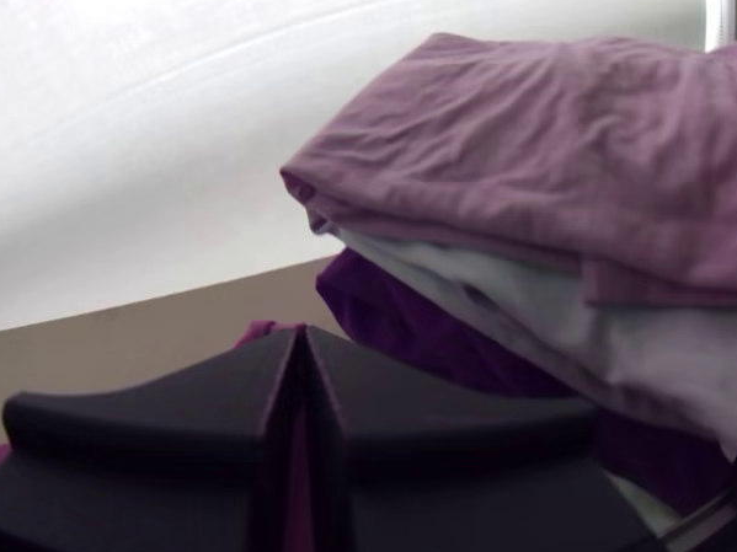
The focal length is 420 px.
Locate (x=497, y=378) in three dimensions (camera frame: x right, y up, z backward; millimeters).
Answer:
(56, -44, -172)

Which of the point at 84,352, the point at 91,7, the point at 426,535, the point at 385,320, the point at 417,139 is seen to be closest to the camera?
the point at 426,535

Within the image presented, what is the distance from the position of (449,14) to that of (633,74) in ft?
0.940

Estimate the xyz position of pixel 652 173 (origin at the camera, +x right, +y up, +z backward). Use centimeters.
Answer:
(9.6, 3.0, -11.4)

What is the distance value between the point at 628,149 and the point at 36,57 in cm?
48.7

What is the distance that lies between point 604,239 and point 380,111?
12.9 centimetres

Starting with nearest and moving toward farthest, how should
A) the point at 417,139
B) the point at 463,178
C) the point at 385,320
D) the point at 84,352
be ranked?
1. the point at 463,178
2. the point at 417,139
3. the point at 385,320
4. the point at 84,352

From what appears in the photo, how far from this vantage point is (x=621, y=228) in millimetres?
120

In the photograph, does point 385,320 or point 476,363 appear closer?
point 476,363

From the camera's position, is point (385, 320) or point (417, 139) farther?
point (385, 320)

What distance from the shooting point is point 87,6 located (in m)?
0.271

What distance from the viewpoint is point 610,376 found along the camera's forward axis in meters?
0.127

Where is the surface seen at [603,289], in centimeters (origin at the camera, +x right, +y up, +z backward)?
(8.1, -0.7, -12.9)

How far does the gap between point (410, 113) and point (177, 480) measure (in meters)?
0.189

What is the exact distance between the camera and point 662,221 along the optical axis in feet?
0.370

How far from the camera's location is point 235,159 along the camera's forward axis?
0.420 m

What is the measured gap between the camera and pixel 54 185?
15.38 inches

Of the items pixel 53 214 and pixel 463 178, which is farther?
pixel 53 214

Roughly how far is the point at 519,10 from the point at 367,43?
0.171 m

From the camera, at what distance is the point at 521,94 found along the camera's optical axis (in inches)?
6.12

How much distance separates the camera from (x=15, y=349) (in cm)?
39.5

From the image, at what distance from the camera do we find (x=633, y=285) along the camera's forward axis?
0.123 metres

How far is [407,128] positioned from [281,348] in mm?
140
